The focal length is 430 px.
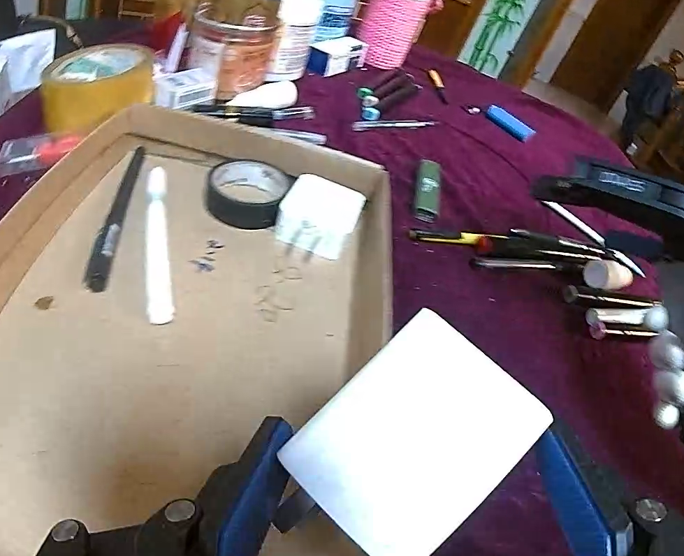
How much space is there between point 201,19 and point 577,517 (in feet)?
1.378

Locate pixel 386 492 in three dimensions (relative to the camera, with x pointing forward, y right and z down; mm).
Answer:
(100, 10, 55)

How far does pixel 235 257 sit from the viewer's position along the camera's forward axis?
247 millimetres

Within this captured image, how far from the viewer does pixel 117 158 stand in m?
0.283

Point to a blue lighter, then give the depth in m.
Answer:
[509,120], 0.538 m

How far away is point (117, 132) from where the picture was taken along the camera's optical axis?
0.900ft

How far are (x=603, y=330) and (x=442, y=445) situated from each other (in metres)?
0.249

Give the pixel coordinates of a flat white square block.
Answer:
(418,432)

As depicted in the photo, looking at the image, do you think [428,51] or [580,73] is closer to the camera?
[428,51]

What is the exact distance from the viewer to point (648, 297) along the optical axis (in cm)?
35.8

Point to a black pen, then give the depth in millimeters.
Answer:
(113, 230), 227 millimeters

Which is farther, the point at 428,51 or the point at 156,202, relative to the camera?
the point at 428,51

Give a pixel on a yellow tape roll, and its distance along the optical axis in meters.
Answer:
[96,83], 0.273 meters

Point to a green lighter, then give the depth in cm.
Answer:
(429, 186), 34.9 cm

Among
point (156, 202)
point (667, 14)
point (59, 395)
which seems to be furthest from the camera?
point (667, 14)

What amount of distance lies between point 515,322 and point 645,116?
131.00 inches

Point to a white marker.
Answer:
(158, 251)

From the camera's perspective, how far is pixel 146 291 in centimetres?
21.3

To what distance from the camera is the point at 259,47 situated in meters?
0.347

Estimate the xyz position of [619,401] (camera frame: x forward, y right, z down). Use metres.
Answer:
(0.253, 0.197, 0.088)

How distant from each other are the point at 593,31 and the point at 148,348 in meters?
5.315

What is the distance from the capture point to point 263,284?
23.8 cm

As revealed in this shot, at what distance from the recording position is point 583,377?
26.1 centimetres
